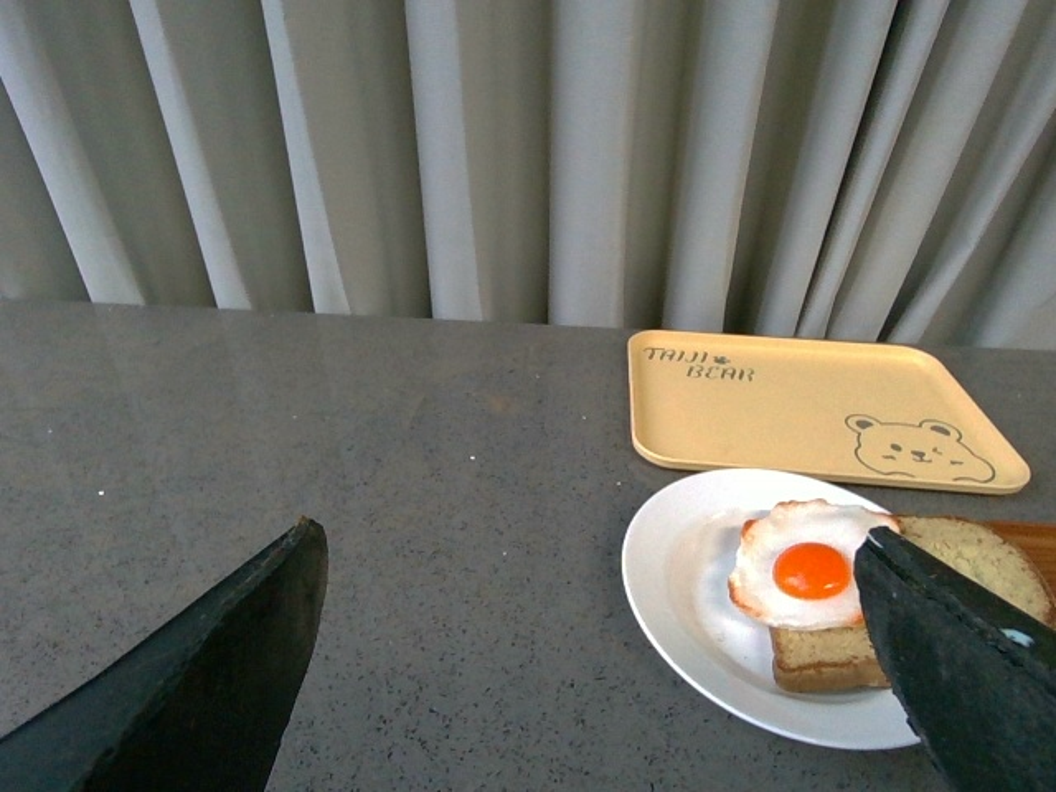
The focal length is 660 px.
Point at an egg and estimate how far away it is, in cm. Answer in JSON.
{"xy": [789, 581], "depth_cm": 36.5}
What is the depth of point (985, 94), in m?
0.546
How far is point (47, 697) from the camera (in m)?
0.340
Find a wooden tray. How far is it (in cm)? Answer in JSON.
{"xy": [834, 411], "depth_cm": 58.7}
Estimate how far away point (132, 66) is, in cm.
62.6
